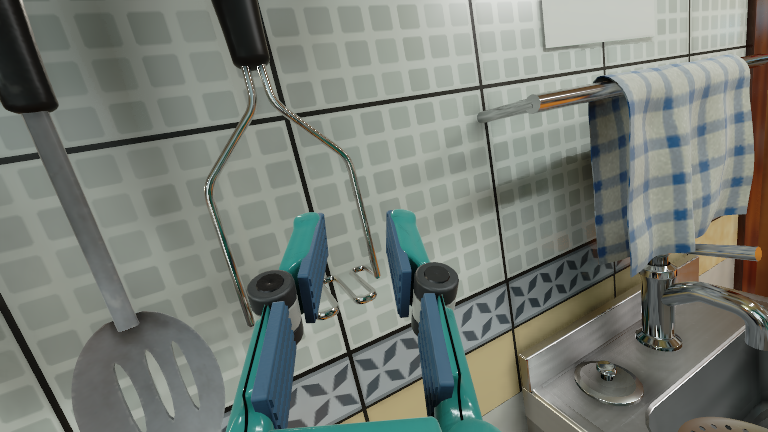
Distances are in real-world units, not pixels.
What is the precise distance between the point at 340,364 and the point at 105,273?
0.199m

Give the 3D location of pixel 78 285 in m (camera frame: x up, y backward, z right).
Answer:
(-0.047, -0.204, -0.206)

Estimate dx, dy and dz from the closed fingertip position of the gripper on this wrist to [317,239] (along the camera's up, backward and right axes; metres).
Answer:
(0.006, 0.011, -0.015)

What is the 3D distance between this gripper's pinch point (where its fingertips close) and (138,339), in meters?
0.145

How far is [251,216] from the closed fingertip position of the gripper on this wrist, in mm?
143

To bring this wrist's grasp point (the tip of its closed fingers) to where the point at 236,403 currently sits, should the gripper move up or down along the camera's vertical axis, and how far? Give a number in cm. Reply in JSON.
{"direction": "down", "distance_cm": 3.0}

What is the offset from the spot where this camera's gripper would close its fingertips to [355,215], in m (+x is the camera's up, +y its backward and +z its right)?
(0.016, -0.141, -0.014)

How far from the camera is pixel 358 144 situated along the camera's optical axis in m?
0.270

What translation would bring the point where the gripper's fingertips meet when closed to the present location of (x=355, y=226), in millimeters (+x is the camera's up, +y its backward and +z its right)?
(6, -143, -14)

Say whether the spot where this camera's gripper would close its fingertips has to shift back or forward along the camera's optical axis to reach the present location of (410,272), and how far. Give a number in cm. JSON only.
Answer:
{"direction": "back", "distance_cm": 2.9}

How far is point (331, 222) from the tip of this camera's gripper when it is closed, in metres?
0.138

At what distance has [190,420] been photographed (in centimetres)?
18.5

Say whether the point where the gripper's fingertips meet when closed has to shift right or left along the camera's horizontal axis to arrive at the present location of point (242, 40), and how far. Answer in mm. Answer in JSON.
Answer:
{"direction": "left", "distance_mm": 63}

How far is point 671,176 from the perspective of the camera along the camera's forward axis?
0.315m

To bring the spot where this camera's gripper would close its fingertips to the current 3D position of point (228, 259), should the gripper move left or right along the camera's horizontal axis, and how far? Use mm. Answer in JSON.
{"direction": "left", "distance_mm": 76}

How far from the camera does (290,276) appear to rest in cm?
10.1

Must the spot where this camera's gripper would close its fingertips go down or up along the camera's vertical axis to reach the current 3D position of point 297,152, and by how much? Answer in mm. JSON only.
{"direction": "up", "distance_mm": 68}

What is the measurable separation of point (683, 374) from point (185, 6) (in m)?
0.611

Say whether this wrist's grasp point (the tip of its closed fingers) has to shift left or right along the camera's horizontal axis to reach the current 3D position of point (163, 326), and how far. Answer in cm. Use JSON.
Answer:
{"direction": "left", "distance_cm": 11.6}

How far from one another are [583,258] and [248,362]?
45.1 cm
